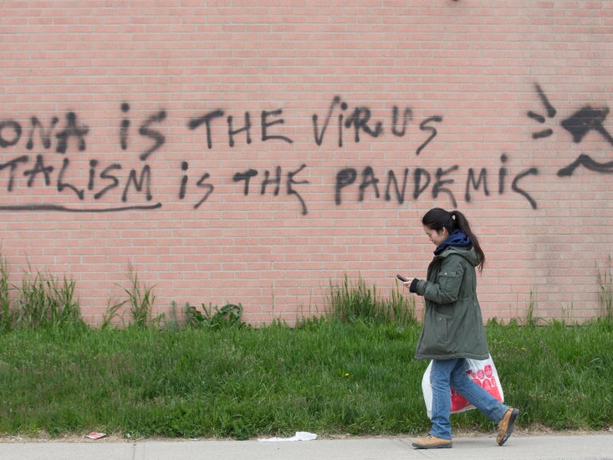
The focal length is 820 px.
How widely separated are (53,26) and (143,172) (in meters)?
1.70

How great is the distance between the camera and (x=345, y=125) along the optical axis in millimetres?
8284

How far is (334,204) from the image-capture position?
8.27 meters

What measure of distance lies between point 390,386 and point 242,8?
409cm

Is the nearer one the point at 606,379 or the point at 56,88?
the point at 606,379

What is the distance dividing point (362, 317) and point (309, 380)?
5.66 feet

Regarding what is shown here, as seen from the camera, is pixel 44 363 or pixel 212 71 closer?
pixel 44 363

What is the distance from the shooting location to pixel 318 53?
325 inches

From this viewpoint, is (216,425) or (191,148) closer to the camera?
(216,425)

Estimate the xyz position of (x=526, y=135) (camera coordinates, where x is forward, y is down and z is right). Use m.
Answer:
(8.46, -0.96, 2.23)

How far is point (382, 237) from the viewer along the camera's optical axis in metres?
8.31

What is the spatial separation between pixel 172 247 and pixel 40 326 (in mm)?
1477

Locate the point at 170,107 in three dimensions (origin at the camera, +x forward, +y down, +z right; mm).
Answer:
(8119, -1217, -1354)

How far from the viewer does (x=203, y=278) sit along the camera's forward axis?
8126 millimetres

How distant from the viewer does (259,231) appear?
8175 millimetres

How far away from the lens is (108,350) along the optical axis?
6.90 m

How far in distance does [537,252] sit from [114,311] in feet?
14.1

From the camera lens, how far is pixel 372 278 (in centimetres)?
829

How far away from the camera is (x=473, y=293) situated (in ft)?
18.3

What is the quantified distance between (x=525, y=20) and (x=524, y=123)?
1051 millimetres

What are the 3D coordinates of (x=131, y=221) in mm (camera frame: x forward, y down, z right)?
(8086, -87, -1732)
